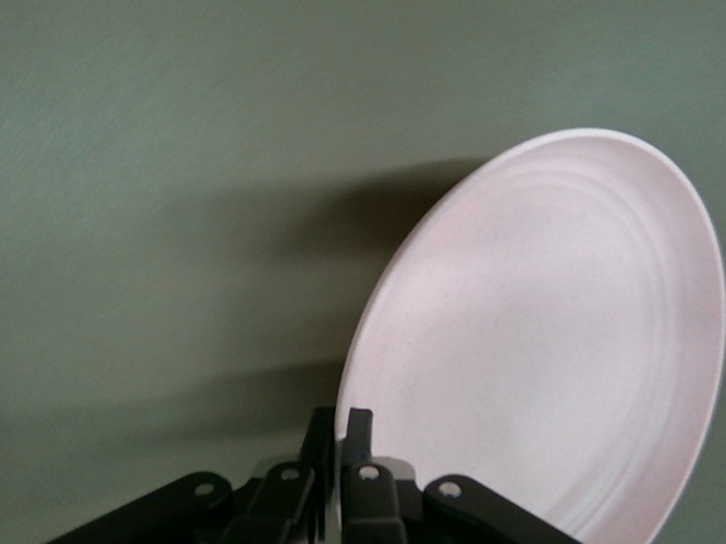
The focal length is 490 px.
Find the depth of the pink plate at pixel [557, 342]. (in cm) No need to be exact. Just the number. 19
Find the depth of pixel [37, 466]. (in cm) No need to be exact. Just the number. 19
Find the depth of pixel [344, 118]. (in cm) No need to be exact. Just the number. 19
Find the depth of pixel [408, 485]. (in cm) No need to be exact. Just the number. 12
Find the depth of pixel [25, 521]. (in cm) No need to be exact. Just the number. 19
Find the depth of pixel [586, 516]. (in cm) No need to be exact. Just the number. 21
